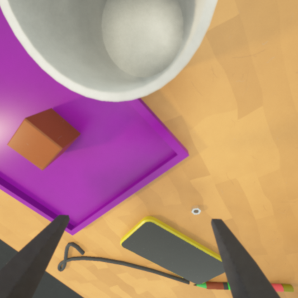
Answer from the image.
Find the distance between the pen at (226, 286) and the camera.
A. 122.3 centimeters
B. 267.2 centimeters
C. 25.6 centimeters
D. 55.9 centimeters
C
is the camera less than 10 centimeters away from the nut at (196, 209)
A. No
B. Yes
A
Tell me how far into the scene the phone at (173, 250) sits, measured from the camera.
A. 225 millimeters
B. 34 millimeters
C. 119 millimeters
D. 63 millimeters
A
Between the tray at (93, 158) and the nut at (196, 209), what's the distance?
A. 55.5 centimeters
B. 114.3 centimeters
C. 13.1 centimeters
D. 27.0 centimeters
C
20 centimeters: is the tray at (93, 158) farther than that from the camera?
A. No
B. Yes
A
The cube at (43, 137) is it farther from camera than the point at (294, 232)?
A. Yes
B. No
B
